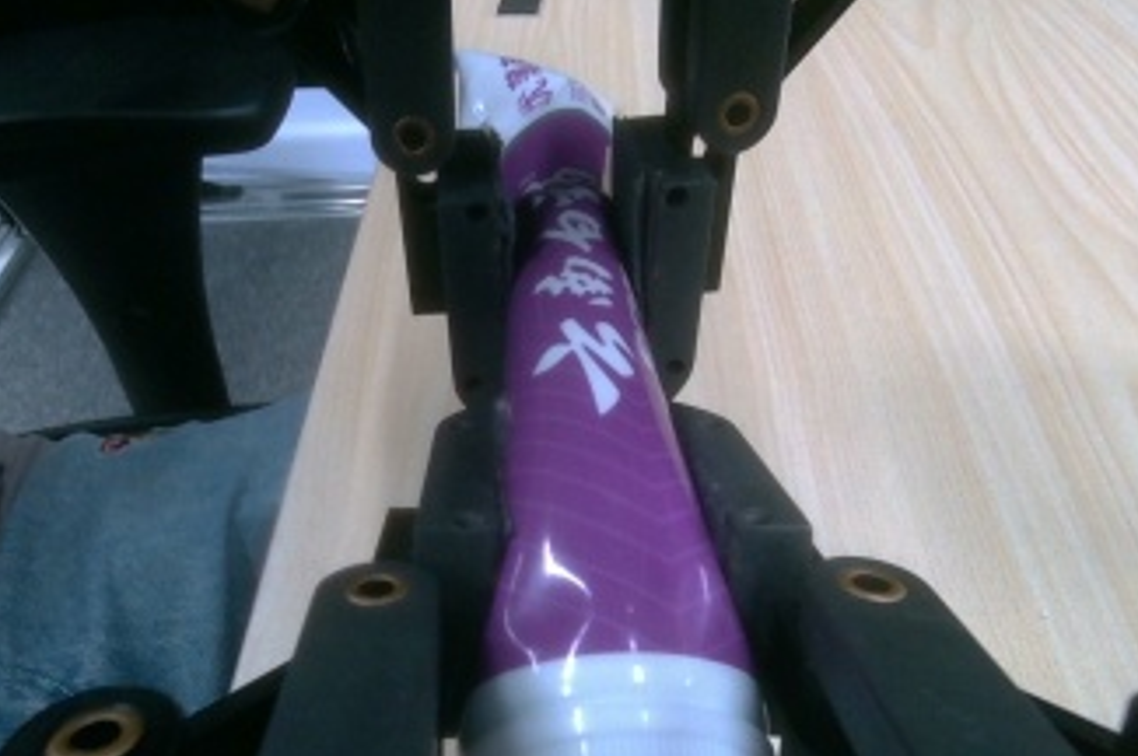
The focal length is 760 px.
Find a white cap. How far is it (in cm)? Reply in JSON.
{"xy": [614, 740], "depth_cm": 6.0}
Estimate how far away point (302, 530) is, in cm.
20.7
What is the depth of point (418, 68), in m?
0.077
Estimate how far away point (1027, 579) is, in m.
0.184
